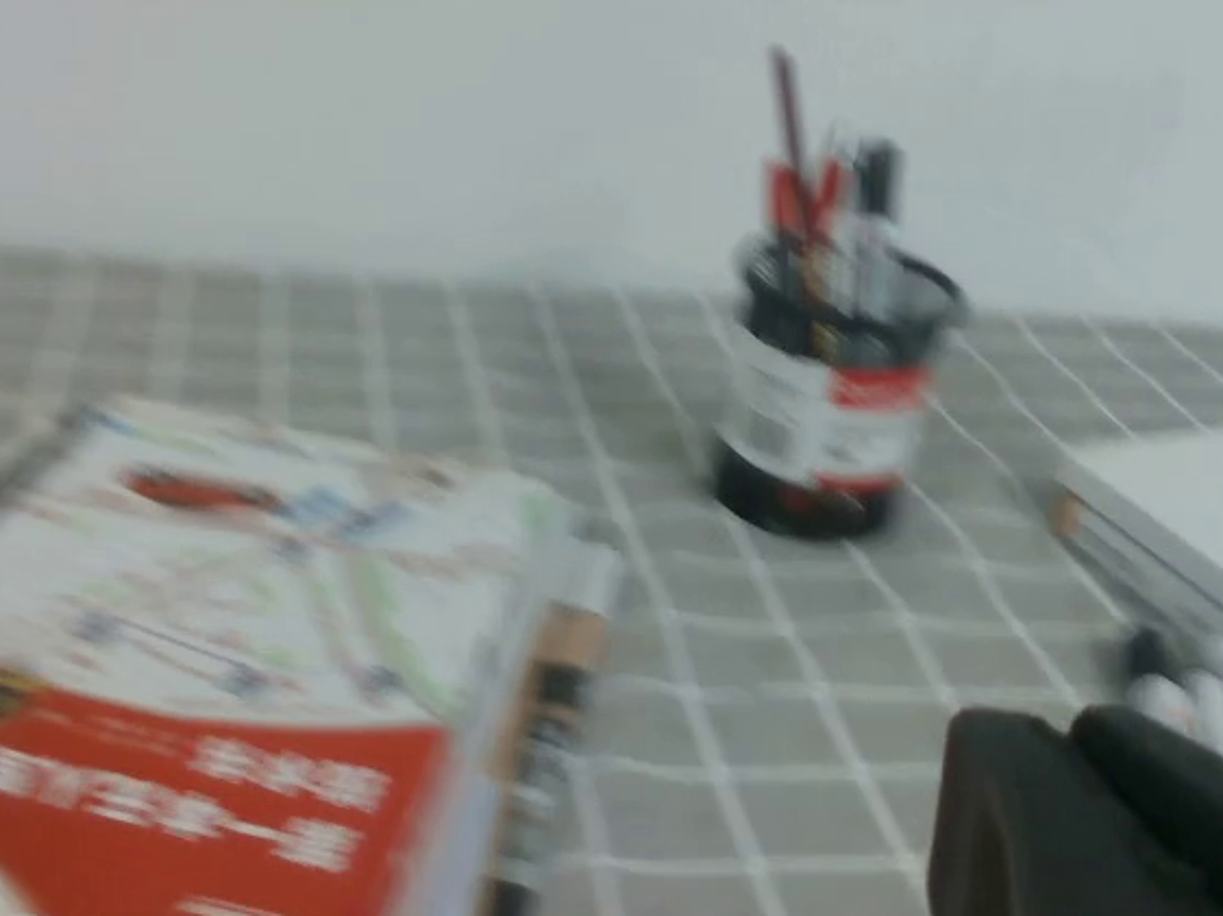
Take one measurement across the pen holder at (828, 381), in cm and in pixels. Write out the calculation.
Real span ≈ 8.0 cm
Edges: (732, 378), (923, 407)
Span in pixels = sqrt((923 - 732)^2 + (407 - 378)^2) = 193 px
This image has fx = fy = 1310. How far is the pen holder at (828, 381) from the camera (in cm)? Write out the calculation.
Distance = focal length * real span / span in pixels = 1310 * 8.0 / 193 = 54.3 cm
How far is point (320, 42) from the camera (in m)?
0.68
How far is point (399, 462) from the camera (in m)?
0.52
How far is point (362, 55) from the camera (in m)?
0.69
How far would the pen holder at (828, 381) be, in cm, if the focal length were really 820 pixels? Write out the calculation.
Distance = focal length * real span / span in pixels = 820 * 8.0 / 193 = 34.0 cm
